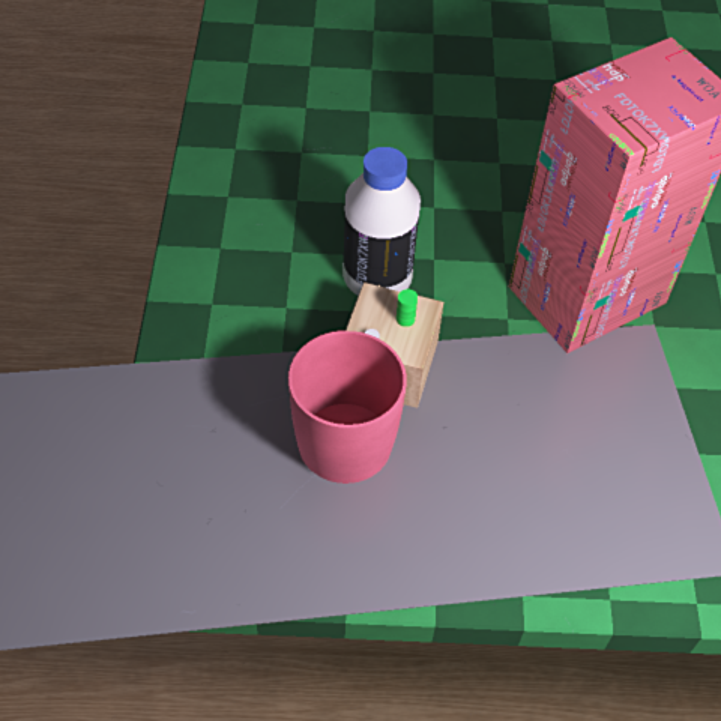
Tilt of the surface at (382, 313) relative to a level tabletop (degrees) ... 0 deg
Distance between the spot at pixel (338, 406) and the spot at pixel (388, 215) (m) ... 0.138 metres
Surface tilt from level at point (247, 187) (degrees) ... 0 deg
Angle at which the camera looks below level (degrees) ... 54 deg
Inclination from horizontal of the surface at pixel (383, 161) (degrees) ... 0 deg
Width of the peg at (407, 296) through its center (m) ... 0.014 metres
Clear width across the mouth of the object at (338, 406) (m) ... 0.071 metres
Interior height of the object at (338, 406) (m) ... 0.077 metres
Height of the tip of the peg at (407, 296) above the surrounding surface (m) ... 0.025 metres
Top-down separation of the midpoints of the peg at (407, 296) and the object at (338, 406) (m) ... 0.082 metres
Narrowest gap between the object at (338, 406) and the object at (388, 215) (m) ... 0.092 metres
